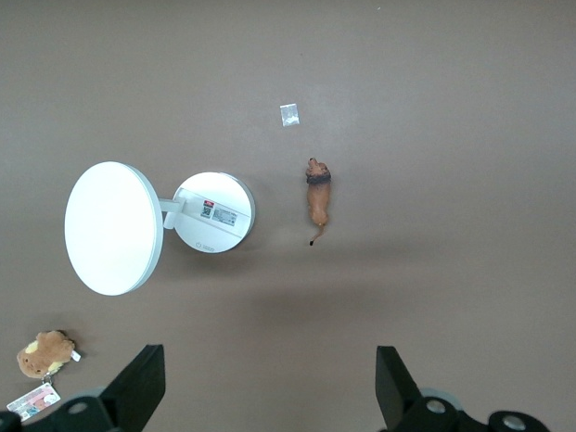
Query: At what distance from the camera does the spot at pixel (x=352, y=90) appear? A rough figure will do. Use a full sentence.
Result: The spot at pixel (x=352, y=90) has a depth from the camera of 52cm.
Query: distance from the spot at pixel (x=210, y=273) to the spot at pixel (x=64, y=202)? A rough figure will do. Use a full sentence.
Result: Taking depth into account, the spot at pixel (x=210, y=273) and the spot at pixel (x=64, y=202) are 25cm apart.
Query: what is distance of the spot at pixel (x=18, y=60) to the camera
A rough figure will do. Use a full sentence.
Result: As far as I can tell, the spot at pixel (x=18, y=60) is 54cm from the camera.
